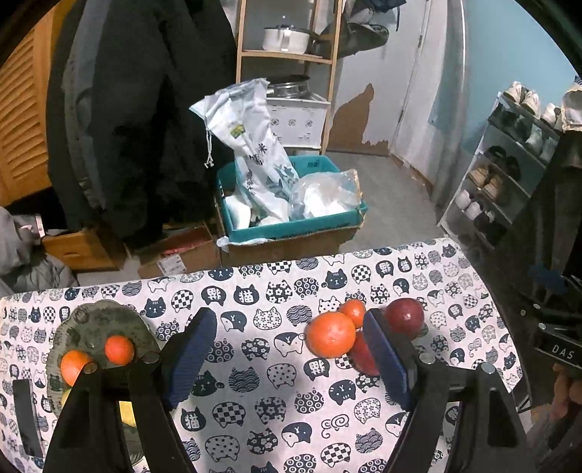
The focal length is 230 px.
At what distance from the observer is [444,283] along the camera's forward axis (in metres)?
0.408

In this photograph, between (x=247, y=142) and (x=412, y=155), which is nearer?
(x=247, y=142)

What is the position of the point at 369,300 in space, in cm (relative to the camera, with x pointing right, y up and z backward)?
(13.5, -10.8, -37.5)

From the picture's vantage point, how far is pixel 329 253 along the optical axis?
65.0cm

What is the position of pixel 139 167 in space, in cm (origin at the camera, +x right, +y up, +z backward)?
(-33.7, 15.8, -42.3)

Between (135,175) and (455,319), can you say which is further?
(135,175)

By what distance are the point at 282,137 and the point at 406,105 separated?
1407 millimetres

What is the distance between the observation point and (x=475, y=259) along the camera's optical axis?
3.068 feet

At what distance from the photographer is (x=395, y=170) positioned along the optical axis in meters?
1.618

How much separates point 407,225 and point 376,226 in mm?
204

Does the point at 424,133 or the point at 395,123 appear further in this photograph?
the point at 395,123

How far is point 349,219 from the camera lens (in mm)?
565

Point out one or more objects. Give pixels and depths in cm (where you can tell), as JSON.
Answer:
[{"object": "teal box", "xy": [290, 227], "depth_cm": 50.8}, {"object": "wooden shelf", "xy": [286, 55], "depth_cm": 53.0}, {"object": "dark glass plate", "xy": [96, 326]}]

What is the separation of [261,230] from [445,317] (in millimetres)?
417

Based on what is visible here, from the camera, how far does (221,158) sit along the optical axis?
1.874 feet

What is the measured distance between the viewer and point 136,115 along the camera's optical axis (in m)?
0.335

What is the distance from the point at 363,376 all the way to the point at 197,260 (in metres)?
0.570

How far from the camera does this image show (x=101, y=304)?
0.274m
